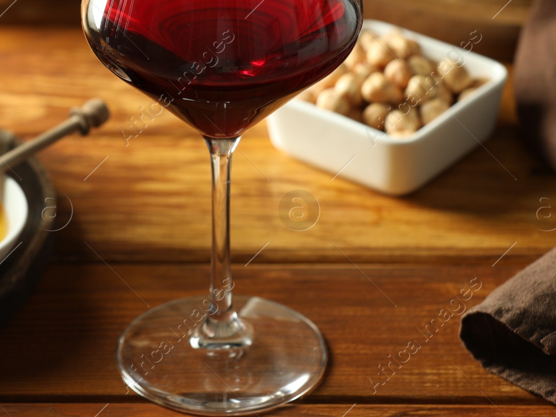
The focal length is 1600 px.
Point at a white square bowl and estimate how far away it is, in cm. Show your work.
Location: (388, 151)
Edge pixels: (276, 147), (500, 99)
Size in pixels = √((500 - 276)² + (147 - 99)²) = 229 px
True size ≈ 10.2 cm
Depth = focal length × true size / size in pixels = 1600 × 10.2 / 229 = 71.3 cm
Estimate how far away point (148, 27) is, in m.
0.572
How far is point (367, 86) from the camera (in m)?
0.725
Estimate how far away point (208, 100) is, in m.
0.569
